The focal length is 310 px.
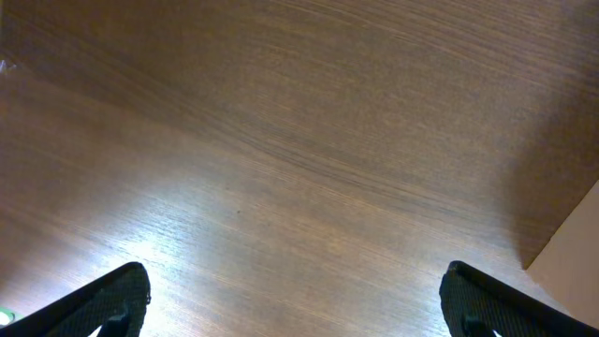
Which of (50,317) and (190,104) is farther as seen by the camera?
(190,104)

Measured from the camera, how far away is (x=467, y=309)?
82 mm

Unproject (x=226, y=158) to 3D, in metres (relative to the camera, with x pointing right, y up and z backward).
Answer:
(-0.090, 0.013, -0.372)

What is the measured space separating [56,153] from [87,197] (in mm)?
71

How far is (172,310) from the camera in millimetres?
430

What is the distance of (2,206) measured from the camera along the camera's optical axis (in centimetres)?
44.3

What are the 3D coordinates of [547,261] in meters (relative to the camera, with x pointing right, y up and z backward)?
(0.256, -0.096, -0.312)

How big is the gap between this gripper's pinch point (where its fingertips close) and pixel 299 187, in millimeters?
268

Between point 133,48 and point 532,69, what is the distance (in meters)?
0.441

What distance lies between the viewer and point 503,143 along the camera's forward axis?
318 millimetres

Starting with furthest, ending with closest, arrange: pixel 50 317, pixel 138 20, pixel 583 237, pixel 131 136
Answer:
pixel 131 136, pixel 138 20, pixel 583 237, pixel 50 317

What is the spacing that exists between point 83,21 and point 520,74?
1.638ft

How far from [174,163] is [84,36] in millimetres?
191

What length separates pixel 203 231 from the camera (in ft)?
1.301

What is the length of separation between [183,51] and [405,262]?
36.2 centimetres

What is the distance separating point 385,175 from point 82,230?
1.386 ft

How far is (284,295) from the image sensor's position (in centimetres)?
39.5

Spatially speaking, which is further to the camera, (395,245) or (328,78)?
(395,245)

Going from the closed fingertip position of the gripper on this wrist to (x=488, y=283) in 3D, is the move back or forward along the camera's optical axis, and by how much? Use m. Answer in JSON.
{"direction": "back", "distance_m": 0.019}

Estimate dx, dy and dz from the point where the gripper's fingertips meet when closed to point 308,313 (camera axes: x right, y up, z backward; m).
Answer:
(0.011, -0.154, -0.300)

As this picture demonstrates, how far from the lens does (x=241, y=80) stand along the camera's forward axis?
1.150 ft

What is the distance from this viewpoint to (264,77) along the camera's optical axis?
13.60 inches

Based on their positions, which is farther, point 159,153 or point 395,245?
point 159,153

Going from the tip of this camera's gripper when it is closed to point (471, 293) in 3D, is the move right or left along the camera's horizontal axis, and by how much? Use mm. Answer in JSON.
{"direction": "right", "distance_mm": 46}

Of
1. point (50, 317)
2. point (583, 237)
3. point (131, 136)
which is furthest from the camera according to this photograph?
point (131, 136)

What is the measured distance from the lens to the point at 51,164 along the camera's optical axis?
1.363 feet

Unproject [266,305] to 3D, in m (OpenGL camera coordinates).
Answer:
(-0.046, -0.181, -0.403)
